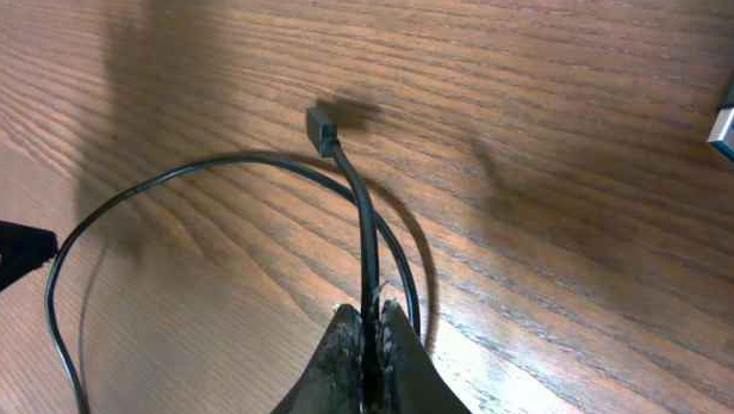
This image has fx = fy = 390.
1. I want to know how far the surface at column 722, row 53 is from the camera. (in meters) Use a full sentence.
The camera sees the surface at column 722, row 53 at a depth of 0.127 meters.
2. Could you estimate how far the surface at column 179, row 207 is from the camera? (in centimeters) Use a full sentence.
The depth of the surface at column 179, row 207 is 23.1 centimeters.
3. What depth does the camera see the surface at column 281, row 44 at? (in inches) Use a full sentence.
Seen from the camera, the surface at column 281, row 44 lies at a depth of 8.2 inches.
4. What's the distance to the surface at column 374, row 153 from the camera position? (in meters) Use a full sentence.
From the lens, the surface at column 374, row 153 is about 0.178 meters away.
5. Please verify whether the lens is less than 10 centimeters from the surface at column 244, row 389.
No
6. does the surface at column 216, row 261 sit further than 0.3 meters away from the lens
No
